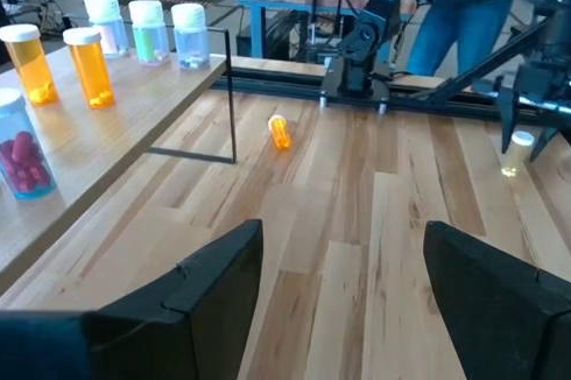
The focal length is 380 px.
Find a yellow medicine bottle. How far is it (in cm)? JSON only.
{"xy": [83, 37], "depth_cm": 30.0}
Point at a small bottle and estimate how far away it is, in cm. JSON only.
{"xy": [18, 35], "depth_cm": 29.8}
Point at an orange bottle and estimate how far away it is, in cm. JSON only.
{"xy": [276, 122], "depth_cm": 58.4}
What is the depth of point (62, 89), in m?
0.356
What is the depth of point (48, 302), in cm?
33.8
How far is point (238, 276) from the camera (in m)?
0.078
